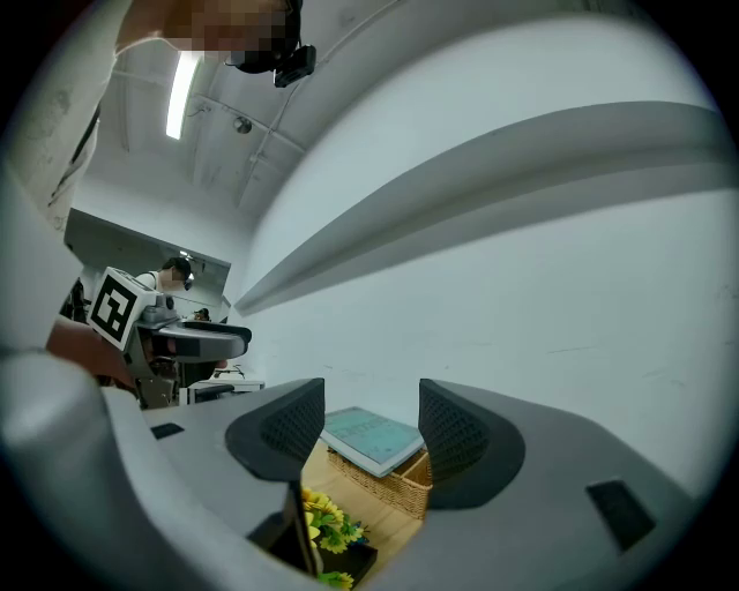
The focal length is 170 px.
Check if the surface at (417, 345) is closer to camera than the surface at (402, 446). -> No
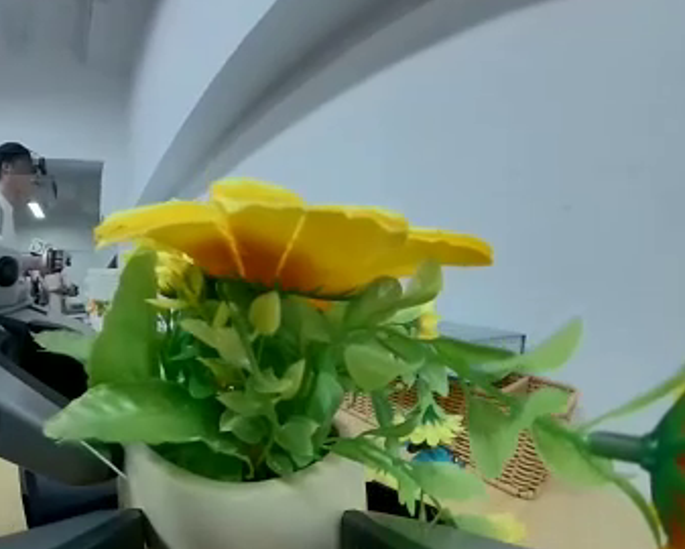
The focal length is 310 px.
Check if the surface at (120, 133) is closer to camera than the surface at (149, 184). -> No
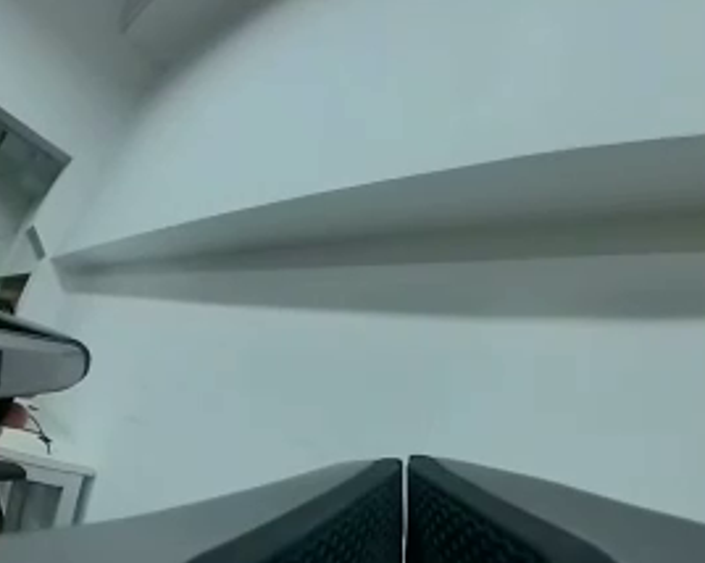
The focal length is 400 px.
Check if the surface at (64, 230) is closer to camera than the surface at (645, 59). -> No
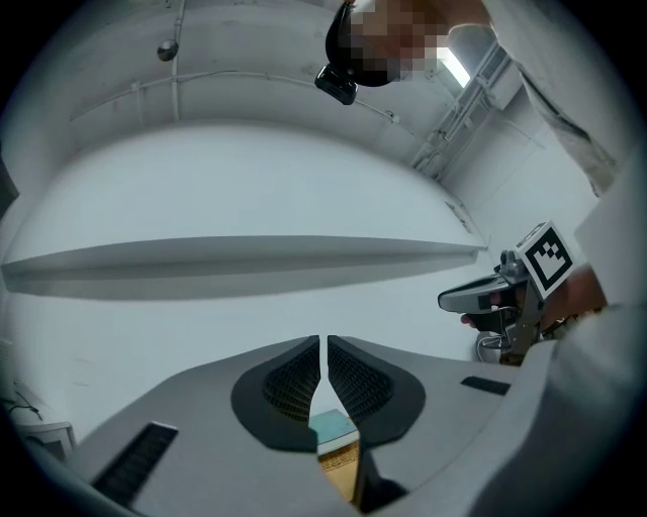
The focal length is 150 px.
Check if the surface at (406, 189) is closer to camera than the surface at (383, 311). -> No
